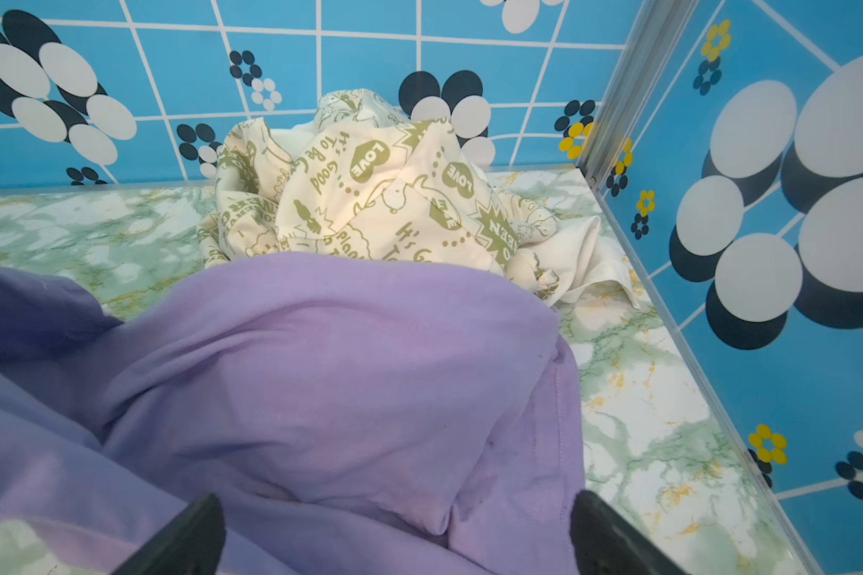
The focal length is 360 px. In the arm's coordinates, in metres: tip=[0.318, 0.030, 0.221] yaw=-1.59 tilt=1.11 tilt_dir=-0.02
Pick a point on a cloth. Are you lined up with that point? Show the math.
Cloth: pixel (325, 383)
Going straight down, the gripper lands at: (389, 560)
Offset right in the picture ≈ -0.036 m
Offset up in the picture ≈ 0.073 m
Picture right, in the arm's axes = (cos(yaw), sin(yaw)) = (cos(-1.59), sin(-1.59)) = (-0.019, -1.000)
Picture up, in the arm's axes = (-sin(yaw), cos(yaw)) = (1.000, -0.019)
Move = offset right × picture right + offset up × picture up = -0.036 × (-0.019, -1.000) + 0.073 × (1.000, -0.019) = (0.074, 0.035) m
New position = tip + move = (0.318, 0.030) + (0.074, 0.035) = (0.392, 0.065) m
Distance to move = √(0.074² + 0.035²) = 0.082 m
Lined up (within 0.02 m)? 0.082 ≥ 0.02, so no
